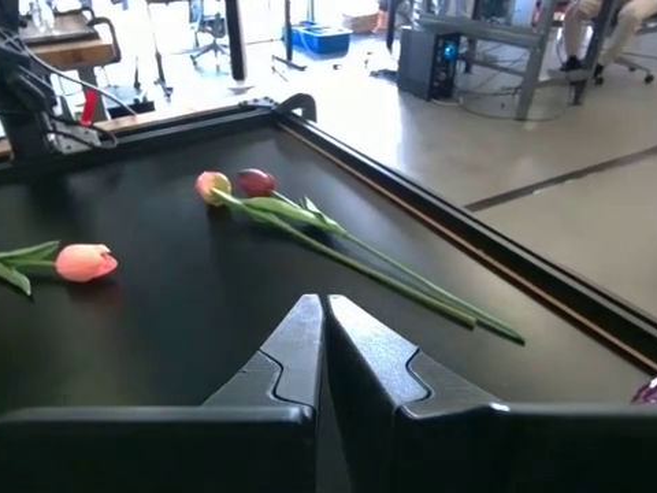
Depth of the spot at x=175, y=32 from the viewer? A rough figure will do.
about 154 in

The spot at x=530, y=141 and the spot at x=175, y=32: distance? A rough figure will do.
about 124 in

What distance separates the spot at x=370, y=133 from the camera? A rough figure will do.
about 115 in

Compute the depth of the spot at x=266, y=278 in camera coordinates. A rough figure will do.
about 15 in

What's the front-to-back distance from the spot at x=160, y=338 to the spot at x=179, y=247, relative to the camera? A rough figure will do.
about 4 in

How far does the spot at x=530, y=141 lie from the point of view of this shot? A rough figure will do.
about 108 in

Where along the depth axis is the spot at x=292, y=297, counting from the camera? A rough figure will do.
about 14 in

